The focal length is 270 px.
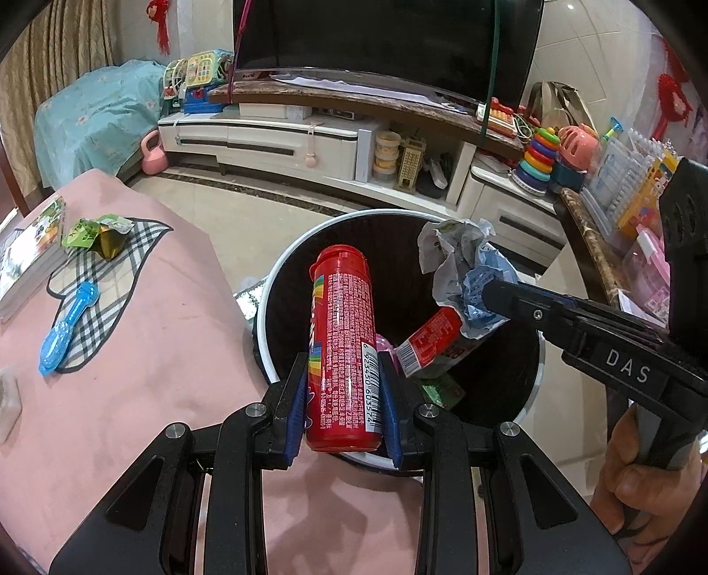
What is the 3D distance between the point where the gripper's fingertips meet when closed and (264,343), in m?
0.047

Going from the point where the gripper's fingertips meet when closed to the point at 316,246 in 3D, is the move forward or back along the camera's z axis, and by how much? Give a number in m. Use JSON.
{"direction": "forward", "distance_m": 0.083}

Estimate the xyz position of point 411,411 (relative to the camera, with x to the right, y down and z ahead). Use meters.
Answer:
(0.022, 0.038, 0.078)

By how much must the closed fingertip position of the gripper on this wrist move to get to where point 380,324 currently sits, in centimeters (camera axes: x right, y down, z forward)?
(4.4, 0.3, 16.9)

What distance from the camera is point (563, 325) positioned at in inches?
3.27

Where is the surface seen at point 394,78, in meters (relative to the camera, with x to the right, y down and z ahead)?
(0.198, -0.788, 0.772)

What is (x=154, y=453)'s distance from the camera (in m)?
0.054

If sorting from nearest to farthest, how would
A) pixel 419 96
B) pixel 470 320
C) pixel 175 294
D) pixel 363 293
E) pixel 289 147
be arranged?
pixel 363 293 → pixel 470 320 → pixel 175 294 → pixel 419 96 → pixel 289 147

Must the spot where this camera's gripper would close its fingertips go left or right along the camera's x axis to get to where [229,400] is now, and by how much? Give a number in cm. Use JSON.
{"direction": "left", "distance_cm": 6.6}

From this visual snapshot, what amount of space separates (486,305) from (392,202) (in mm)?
905

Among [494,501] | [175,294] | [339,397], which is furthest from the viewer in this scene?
[175,294]

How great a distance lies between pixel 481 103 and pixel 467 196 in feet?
1.204

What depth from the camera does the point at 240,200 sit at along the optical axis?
107.8 cm

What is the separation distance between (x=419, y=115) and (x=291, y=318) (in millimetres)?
820

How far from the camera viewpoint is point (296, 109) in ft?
2.865

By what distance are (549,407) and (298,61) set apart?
146.2 cm

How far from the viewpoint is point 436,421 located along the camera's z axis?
0.232 feet

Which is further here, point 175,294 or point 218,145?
point 218,145

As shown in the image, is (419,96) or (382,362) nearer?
(382,362)

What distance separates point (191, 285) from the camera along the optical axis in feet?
0.663

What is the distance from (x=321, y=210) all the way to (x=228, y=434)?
3.419 ft

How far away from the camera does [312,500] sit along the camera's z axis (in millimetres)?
117

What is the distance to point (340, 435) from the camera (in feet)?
0.253

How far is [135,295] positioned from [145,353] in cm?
6.2

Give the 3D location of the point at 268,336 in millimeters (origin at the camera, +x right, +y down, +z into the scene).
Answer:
(-42, 27, 155)

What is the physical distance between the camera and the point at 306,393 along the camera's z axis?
0.094m
